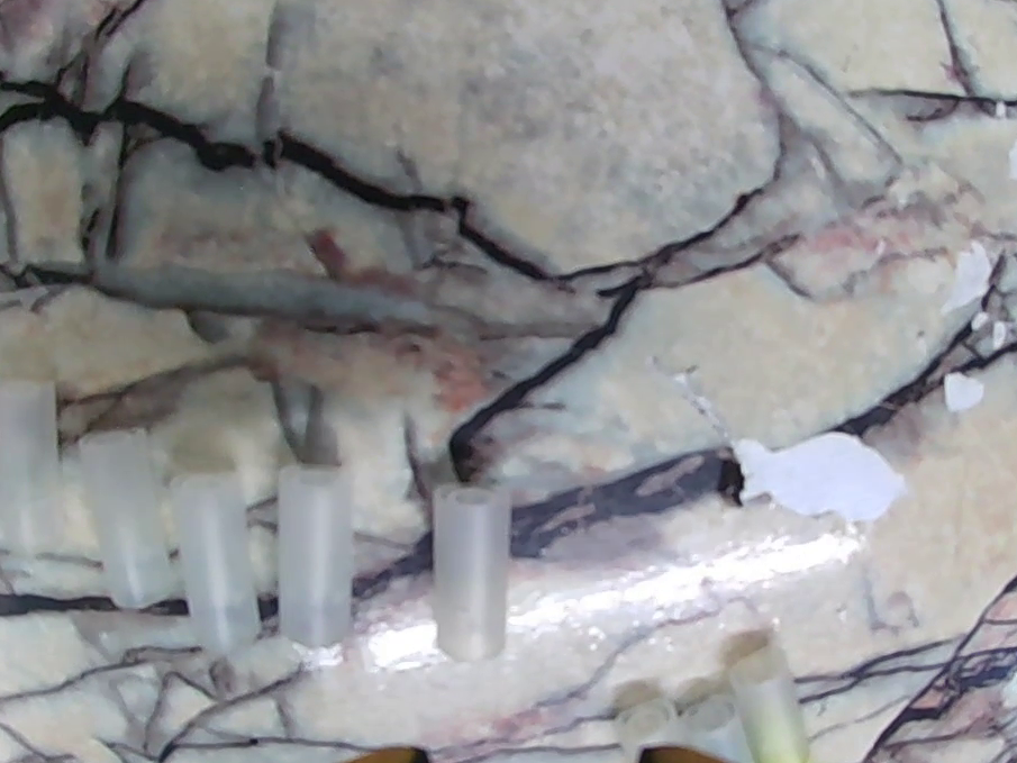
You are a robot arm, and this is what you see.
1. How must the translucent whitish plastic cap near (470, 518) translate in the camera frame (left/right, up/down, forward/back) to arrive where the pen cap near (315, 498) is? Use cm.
3.2 left, 0.3 up and 0.2 forward
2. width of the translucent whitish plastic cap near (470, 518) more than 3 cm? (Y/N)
N
